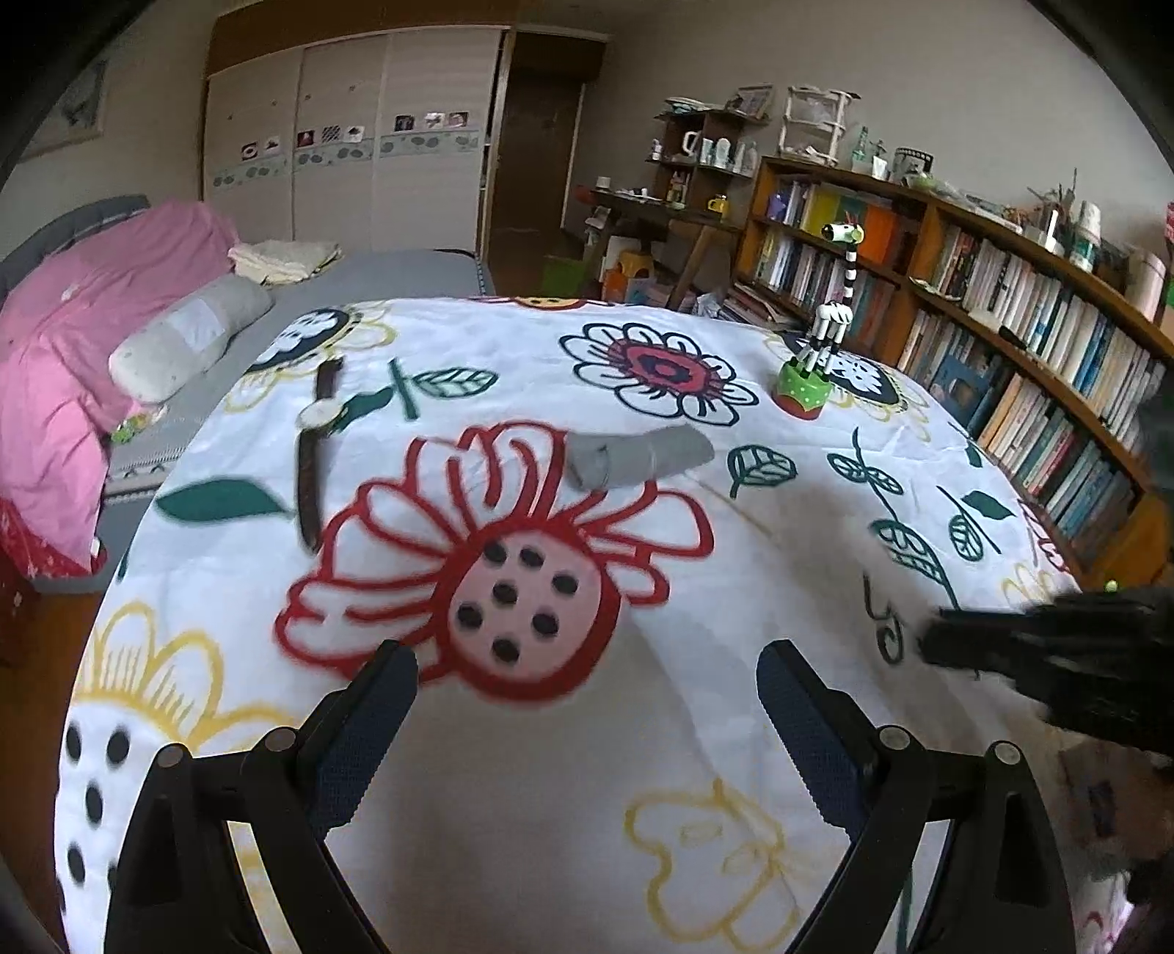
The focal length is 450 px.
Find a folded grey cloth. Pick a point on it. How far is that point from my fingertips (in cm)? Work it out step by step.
Where the fingertips would meet: at (589, 635), depth: about 13.1 cm
Folded grey cloth: at (637, 457), depth: about 22.6 cm
Ahead = object depth - fingertip depth = 22.6 - 13.1 = 9.5 cm
Right of the fingertips: about 2.4 cm
Down from the fingertips: about -6.5 cm
Distance = sqrt(ahead^2 + right^2 + down^2) = sqrt(9.5^2 + 2.4^2 + (-6.5)^2) = 11.8 cm
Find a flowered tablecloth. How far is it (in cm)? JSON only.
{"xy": [514, 771], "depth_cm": 13.2}
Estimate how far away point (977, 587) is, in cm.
22.7
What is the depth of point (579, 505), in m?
0.22
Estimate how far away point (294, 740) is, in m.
0.07
